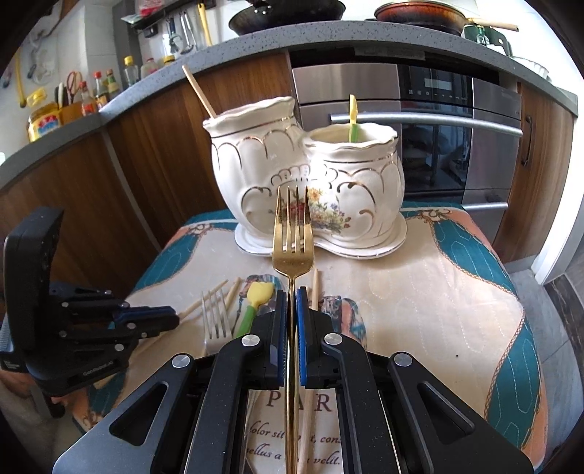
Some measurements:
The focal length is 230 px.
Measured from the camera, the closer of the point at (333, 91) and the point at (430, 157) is the point at (333, 91).
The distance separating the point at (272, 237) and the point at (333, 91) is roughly 31.1 cm.
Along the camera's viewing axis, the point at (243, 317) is 18.7 cm out.
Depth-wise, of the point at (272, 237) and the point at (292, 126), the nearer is the point at (292, 126).
